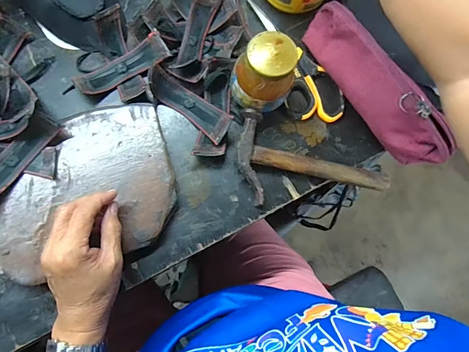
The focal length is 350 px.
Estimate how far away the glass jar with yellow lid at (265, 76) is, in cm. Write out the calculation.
Edge pixels: (264, 31), (264, 112)
Actual size ~ 9.4 cm
Size in pixels = 112 - 31 = 81 px
Distance = focal length * actual size / size in pixels = 350 * 9.4 / 81 = 40.6 cm
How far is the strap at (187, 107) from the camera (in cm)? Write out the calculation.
Edge pixels: (148, 72), (226, 132)
Actual size ~ 12.2 cm
Size in pixels = sqrt((226 - 148)**2 + (132 - 72)**2) = 98 px
Distance = focal length * actual size / size in pixels = 350 * 12.2 / 98 = 43.6 cm
